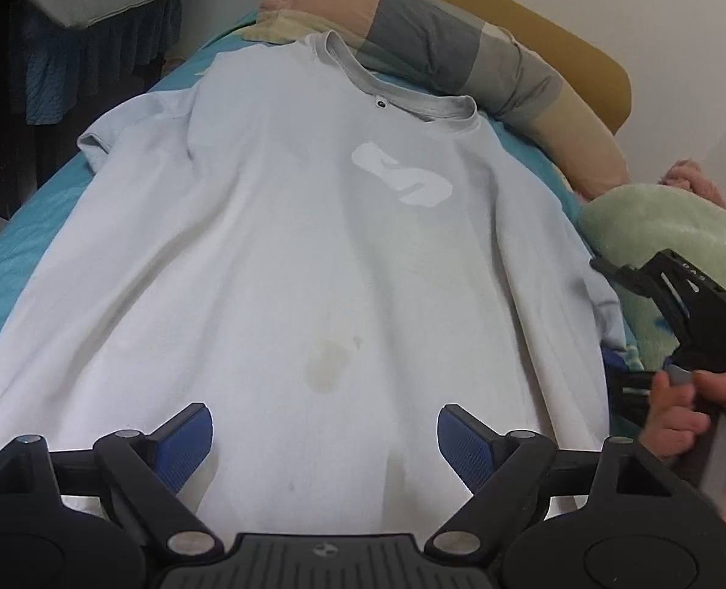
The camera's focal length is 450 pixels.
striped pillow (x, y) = [474, 50]
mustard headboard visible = Yep.
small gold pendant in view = Nope.
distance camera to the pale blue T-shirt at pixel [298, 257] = 28.1 centimetres.
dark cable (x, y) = Not visible.
